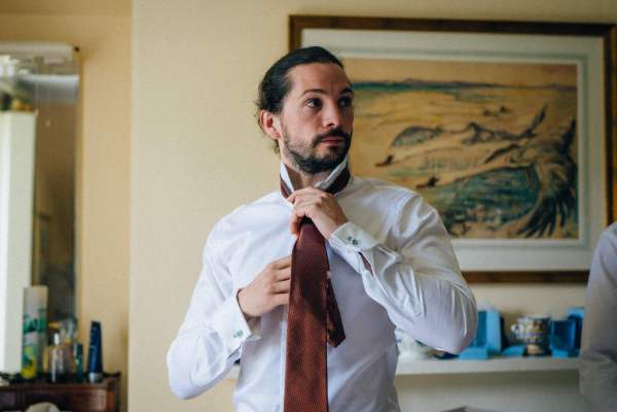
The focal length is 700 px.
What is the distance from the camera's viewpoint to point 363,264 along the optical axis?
4.83 feet

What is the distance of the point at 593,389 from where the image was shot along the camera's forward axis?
6.33 ft

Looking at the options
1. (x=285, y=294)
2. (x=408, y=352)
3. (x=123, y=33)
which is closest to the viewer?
(x=285, y=294)

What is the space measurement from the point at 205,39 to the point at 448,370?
5.60 feet

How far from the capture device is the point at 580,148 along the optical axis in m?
3.11

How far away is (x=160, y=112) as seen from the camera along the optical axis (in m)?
2.96

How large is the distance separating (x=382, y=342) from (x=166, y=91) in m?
1.77

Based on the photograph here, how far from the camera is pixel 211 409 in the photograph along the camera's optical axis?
2.91 metres

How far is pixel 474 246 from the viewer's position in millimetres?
3041

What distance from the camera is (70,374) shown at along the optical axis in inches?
125

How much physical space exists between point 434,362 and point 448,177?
80cm

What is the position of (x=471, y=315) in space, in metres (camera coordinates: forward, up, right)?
(1.47, -0.23, 0.34)

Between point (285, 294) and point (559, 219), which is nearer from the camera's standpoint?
point (285, 294)

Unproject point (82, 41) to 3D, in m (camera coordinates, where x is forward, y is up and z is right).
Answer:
(3.55, 0.83, -1.14)

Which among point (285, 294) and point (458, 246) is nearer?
point (285, 294)

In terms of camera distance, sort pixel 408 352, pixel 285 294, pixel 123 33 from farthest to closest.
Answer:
pixel 123 33, pixel 408 352, pixel 285 294

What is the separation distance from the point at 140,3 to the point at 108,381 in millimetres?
1663

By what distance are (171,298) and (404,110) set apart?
1277 mm

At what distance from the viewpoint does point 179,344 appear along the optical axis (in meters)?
1.65

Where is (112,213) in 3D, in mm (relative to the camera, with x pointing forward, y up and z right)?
(3543, -39, -989)

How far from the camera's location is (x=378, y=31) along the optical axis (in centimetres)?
303

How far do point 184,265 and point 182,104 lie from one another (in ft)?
2.22

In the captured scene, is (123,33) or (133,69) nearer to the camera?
(133,69)
